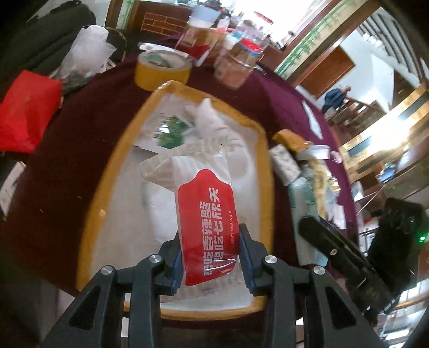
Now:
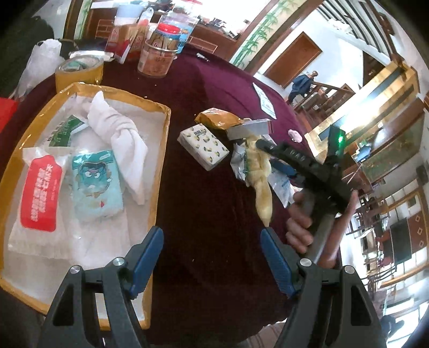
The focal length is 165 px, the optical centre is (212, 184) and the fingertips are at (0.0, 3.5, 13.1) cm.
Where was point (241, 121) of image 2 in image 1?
[307, 145]
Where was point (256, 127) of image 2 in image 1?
[319, 152]
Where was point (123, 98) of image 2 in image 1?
[221, 108]
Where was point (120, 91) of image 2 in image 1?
[219, 101]
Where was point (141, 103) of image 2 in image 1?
[237, 117]
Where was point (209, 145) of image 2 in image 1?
[288, 165]
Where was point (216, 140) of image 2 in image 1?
[292, 161]
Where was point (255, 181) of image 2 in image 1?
[316, 198]
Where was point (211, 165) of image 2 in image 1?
[290, 183]
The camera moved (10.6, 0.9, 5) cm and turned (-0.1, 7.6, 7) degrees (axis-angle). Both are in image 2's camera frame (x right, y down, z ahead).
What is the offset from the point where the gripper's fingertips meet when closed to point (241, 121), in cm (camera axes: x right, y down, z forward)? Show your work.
Same point in image 1: (307, 145)
Lens distortion: too large to triangulate
Estimated depth ≈ 30.4 cm
Right of the camera ≈ 5.8 cm
Down from the camera ≈ -12.3 cm
Offset = (right, down, depth) - fingertips = (5.8, -12.3, 30.4) - (0.0, 3.5, 13.1) = (5.8, -15.8, 17.3) cm
Between the fingers? no
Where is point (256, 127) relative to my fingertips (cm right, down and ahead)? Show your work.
Same point in image 1: (319, 152)
Lens distortion: too large to triangulate
Estimated depth ≈ 30.0 cm
Right of the camera ≈ 8.7 cm
Down from the camera ≈ -11.1 cm
Offset = (right, down, depth) - fingertips = (8.7, -11.1, 30.0) - (0.0, 3.5, 13.1) = (8.7, -14.6, 16.9) cm
Between the fingers? no
